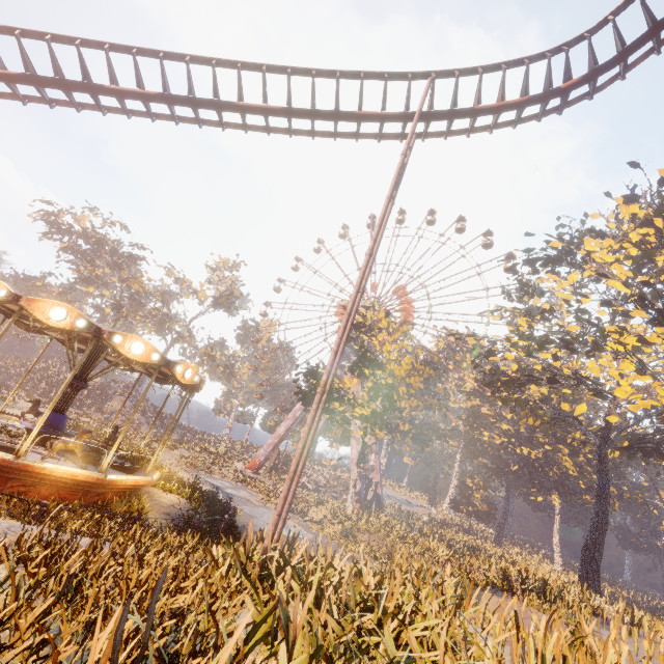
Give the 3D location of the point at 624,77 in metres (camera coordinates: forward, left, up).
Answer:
(12.57, -11.06, 9.64)

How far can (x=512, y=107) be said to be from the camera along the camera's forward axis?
12414 mm

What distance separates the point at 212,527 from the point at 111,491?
137 inches

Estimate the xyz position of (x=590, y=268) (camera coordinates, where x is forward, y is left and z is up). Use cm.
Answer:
(2645, -2063, 508)

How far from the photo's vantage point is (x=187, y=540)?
8.81 metres

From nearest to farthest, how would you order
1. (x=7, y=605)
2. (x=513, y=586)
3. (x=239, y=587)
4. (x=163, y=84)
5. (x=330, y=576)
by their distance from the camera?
(x=7, y=605) → (x=239, y=587) → (x=330, y=576) → (x=163, y=84) → (x=513, y=586)

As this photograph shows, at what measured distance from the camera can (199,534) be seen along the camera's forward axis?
10117 mm

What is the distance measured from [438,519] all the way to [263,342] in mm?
51279

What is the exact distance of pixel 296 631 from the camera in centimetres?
342

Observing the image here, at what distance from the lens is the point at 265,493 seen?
30000mm

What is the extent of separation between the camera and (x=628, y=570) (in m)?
66.2

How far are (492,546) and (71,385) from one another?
2057 inches

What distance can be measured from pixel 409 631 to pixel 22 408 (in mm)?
32470

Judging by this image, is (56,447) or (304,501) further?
(304,501)

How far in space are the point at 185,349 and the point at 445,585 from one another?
70.6m

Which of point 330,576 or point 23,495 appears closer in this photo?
point 330,576

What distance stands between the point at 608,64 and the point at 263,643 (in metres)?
18.7

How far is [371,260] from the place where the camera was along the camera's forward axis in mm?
11477

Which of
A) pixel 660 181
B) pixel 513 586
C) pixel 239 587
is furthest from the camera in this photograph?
pixel 660 181

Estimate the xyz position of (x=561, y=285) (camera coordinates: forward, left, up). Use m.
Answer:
(29.16, -20.18, 4.05)

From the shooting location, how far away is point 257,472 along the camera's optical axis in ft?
141

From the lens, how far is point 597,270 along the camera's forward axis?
2797cm

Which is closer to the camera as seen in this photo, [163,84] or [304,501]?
[163,84]
